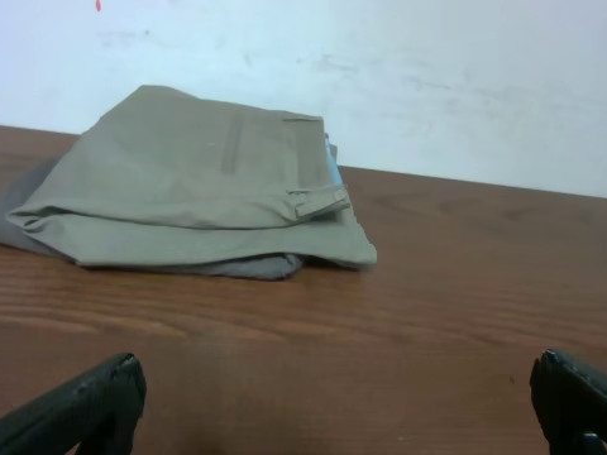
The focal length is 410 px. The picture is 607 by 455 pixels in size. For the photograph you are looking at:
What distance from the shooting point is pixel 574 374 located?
7.7 cm

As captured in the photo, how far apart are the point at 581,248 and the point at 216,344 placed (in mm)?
480

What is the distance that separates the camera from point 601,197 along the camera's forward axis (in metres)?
0.662

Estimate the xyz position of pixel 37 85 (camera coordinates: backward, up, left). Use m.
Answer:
(-0.545, 0.180, 0.334)

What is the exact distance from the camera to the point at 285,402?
27.7cm

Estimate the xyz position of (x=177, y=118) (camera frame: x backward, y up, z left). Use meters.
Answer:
(-0.488, 0.127, 0.144)

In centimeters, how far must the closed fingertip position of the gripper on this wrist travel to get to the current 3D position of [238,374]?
21.5

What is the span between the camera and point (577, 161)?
0.622 metres

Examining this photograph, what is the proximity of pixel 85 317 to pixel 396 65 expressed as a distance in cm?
45.9

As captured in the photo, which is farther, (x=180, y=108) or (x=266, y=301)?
(x=180, y=108)

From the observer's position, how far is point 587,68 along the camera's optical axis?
54.5cm

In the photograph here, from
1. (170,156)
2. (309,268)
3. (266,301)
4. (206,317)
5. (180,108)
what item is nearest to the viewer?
(206,317)

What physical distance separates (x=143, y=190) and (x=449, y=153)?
1.443 feet

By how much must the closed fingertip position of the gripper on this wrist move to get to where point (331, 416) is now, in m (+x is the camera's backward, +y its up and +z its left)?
(-0.178, -0.092, -0.012)

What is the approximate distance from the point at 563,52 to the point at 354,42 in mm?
292

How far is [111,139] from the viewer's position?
0.426 meters

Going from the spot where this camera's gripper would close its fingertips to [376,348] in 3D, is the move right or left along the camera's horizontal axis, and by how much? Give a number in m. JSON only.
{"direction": "right", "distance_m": 0.051}

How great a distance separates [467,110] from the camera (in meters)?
0.574

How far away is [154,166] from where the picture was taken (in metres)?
0.403

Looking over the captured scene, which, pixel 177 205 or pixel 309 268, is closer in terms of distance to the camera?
pixel 177 205

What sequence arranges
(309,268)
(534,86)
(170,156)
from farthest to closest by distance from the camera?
(534,86) > (170,156) > (309,268)

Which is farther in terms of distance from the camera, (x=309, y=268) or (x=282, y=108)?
(x=282, y=108)

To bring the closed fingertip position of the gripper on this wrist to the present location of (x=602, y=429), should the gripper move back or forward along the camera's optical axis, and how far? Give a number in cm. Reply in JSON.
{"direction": "back", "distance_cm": 2.8}

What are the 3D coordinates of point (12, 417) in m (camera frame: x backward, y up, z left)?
(-0.067, -0.029, 0.045)

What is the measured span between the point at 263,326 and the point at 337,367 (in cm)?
6.8

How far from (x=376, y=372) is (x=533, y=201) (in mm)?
460

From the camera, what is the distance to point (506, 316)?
14.88 inches
